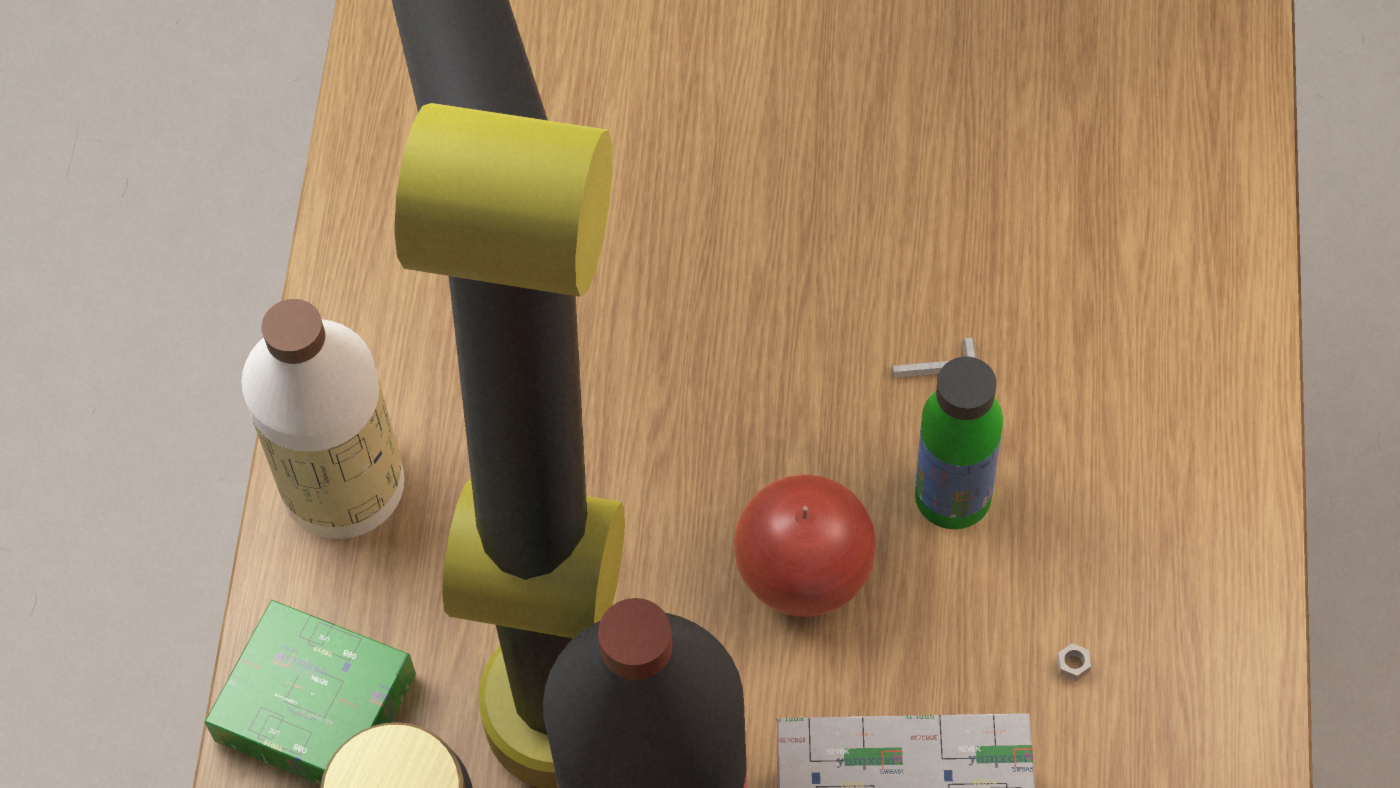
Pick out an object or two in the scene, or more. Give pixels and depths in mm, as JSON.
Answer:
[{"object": "bottle", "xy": [645, 705], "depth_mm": 1135}]

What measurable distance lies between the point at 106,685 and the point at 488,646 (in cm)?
78.9

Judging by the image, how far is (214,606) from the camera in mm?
2178

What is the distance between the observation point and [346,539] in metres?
1.48

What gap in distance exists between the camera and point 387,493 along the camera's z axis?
1.47 m

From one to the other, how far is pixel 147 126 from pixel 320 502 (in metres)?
1.04

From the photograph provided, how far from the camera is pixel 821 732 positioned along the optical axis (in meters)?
1.34

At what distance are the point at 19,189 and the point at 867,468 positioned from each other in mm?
1138

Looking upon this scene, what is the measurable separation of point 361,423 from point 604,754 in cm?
30.7

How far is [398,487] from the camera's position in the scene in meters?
1.49

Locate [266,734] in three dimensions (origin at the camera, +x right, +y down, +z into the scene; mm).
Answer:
(-224, 176, 1400)

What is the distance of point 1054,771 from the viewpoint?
4.622 ft

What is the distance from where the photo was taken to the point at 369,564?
58.13 inches

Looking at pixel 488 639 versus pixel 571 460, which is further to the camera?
pixel 488 639

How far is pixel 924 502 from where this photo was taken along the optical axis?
4.810ft

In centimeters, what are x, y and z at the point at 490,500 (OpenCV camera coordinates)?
(-9.2, 4.7, 118.7)

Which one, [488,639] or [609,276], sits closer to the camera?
[488,639]
